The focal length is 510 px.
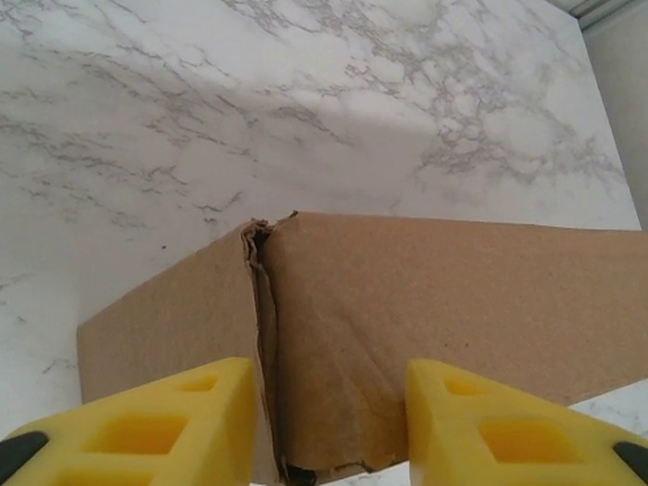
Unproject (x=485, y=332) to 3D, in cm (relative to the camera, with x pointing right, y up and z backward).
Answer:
(4.0, -2.2, -12.8)

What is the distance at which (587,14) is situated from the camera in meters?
0.705

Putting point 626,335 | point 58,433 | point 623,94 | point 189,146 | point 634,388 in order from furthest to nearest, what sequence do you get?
1. point 623,94
2. point 634,388
3. point 189,146
4. point 626,335
5. point 58,433

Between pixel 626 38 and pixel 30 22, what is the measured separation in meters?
0.723

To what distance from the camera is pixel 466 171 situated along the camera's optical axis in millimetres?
424

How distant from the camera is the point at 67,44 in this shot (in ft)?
0.823

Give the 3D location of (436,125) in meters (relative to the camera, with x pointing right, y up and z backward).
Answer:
(0.092, 0.097, -0.417)

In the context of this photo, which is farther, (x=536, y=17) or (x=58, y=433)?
(x=536, y=17)

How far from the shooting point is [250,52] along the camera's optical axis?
0.320 m

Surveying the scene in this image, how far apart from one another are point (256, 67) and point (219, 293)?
23.8 centimetres

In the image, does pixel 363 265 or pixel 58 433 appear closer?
pixel 58 433

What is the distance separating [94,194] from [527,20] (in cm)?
54.0

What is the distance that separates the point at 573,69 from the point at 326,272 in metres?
0.640

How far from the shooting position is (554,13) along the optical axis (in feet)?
2.091

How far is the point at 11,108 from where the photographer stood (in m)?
0.228

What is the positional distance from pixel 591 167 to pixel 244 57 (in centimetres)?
43.5

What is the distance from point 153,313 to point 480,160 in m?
0.357

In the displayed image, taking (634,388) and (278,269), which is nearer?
(278,269)

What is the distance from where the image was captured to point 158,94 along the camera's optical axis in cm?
27.4

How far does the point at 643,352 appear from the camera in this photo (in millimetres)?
172

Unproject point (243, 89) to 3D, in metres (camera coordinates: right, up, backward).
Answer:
(-0.049, 0.094, -0.309)

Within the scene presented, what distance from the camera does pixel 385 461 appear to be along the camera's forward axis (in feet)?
0.309

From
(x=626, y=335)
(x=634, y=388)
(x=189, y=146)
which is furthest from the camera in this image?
(x=634, y=388)
